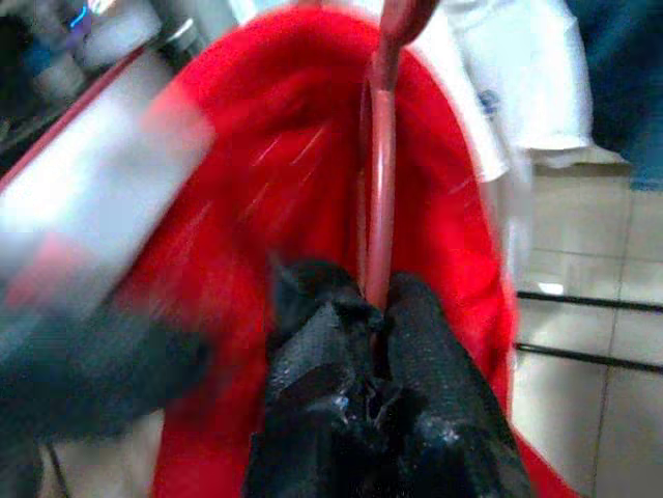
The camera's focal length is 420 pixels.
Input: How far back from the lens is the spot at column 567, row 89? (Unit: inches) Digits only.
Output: 17.1
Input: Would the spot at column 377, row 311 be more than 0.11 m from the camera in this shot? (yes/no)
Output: no
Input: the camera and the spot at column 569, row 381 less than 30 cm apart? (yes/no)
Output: no
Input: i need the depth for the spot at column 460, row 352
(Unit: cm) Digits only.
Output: 6.8
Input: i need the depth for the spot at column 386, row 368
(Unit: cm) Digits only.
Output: 7.0
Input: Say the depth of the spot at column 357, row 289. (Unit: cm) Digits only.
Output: 7.8
